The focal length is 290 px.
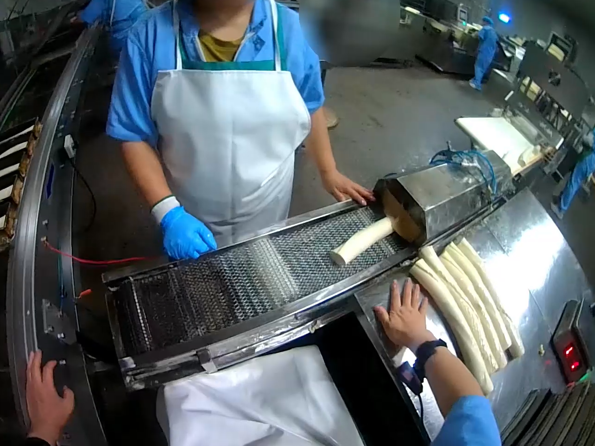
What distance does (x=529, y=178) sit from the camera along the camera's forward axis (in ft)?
4.01

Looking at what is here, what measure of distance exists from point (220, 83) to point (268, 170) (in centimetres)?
22.9

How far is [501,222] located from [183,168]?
110.4 cm

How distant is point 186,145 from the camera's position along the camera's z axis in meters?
0.53

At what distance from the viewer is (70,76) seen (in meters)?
1.14

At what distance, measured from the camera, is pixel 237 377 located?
2.047ft

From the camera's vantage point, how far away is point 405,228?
2.357 ft

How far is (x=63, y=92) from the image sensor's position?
98.5cm

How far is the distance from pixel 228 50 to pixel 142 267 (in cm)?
52.5

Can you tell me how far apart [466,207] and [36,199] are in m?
1.31

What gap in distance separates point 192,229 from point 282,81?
0.36m

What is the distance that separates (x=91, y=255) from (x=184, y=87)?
1759 mm

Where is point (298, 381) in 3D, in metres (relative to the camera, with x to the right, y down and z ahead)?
(0.013, 0.377, 0.604)

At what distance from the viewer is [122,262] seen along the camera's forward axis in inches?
24.41

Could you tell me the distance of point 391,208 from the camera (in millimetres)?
746

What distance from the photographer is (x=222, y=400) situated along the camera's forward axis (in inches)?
21.46

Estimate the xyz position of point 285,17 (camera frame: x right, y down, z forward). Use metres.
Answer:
(-0.012, -0.434, 0.491)

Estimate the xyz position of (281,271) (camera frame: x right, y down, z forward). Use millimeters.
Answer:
(-34, 108, 626)
